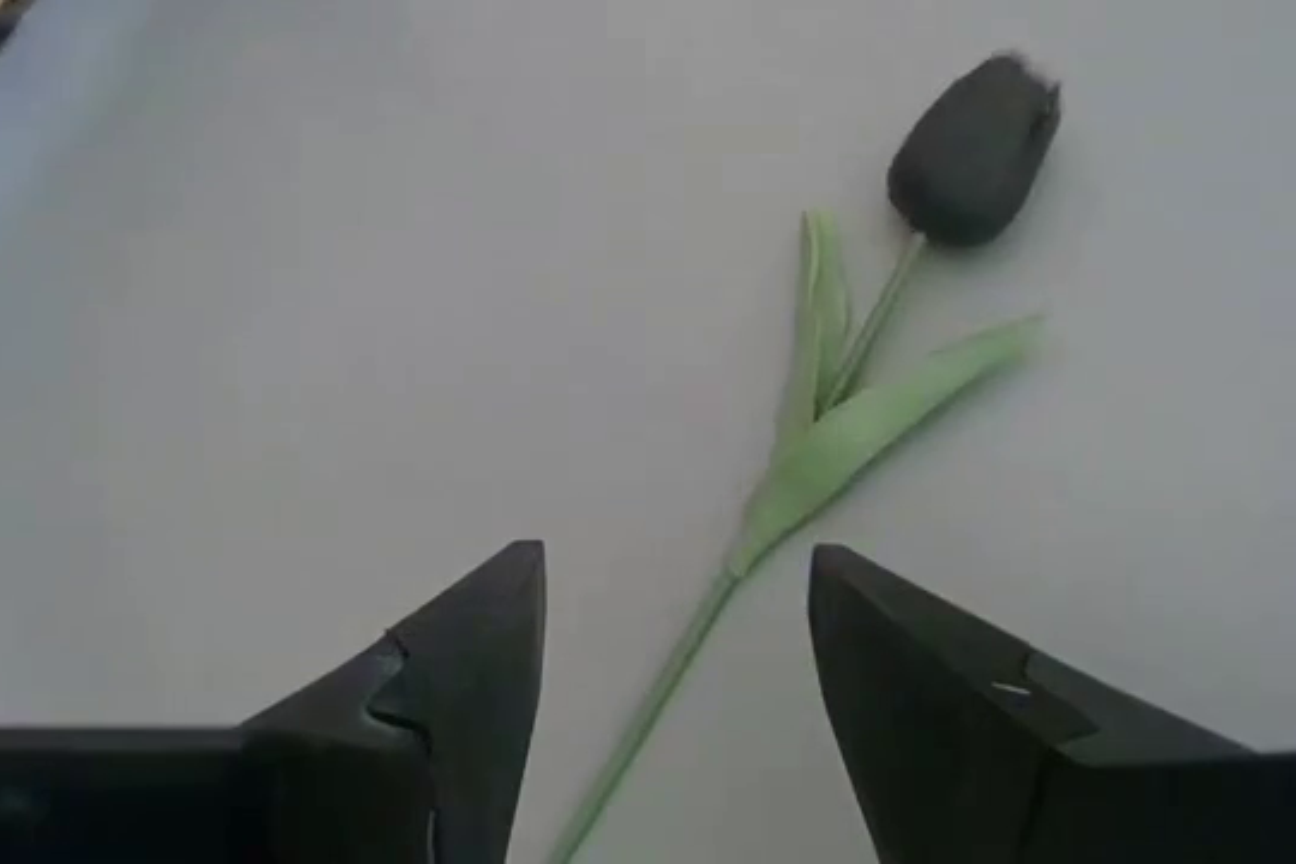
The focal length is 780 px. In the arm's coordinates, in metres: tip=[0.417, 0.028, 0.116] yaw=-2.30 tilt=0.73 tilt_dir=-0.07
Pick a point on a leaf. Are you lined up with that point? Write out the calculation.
Leaf: at (865, 423)
Going straight down, the gripper lands at: (856, 579)
Offset right in the image ≈ 0.007 m
Offset up in the image ≈ 0.040 m
Image right, in the arm's axes = (cos(yaw), sin(yaw)) = (cos(-2.30), sin(-2.30)) = (-0.666, -0.746)
Image up, in the arm's axes = (-sin(yaw), cos(yaw)) = (0.746, -0.666)
Move = offset right * image right + offset up * image up = 0.007 * (-0.666, -0.746) + 0.040 * (0.746, -0.666) = (0.025, -0.032) m
Goal = tip + move = (0.417, 0.028) + (0.025, -0.032) = (0.442, -0.004) m
Length of the move = sqrt(0.025^2 + (-0.032)^2) = 0.041 m
Lined up (within 0.02 m)? 0.041 >= 0.02, so no
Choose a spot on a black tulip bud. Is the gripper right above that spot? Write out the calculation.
Black tulip bud: at (968, 164)
Going straight down, the gripper lands at: (856, 579)
Offset right in the image ≈ 0.038 m
Offset up in the image ≈ 0.101 m
Image right, in the arm's axes = (cos(yaw), sin(yaw)) = (cos(-2.30), sin(-2.30)) = (-0.666, -0.746)
Image up, in the arm's axes = (-sin(yaw), cos(yaw)) = (0.746, -0.666)
Move = offset right * image right + offset up * image up = 0.038 * (-0.666, -0.746) + 0.101 * (0.746, -0.666) = (0.050, -0.096) m
Goal = tip + move = (0.417, 0.028) + (0.050, -0.096) = (0.467, -0.068) m
Length of the move = sqrt(0.050^2 + (-0.096)^2) = 0.108 m
Lined up (within 0.02 m)? 0.108 >= 0.02, so no
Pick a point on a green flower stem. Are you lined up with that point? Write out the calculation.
Green flower stem: at (668, 680)
Going straight down, the gripper lands at: (856, 579)
Offset right in the image ≈ -0.054 m
Offset up in the image ≈ -0.030 m
Image right, in the arm's axes = (cos(yaw), sin(yaw)) = (cos(-2.30), sin(-2.30)) = (-0.666, -0.746)
Image up, in the arm's axes = (-sin(yaw), cos(yaw)) = (0.746, -0.666)
Move = offset right * image right + offset up * image up = -0.054 * (-0.666, -0.746) + (-0.030) * (0.746, -0.666) = (0.014, 0.060) m
Goal = tip + move = (0.417, 0.028) + (0.014, 0.060) = (0.431, 0.088) m
Length of the move = sqrt(0.014^2 + 0.060^2) = 0.062 m
Lined up (within 0.02 m)? 0.062 >= 0.02, so no
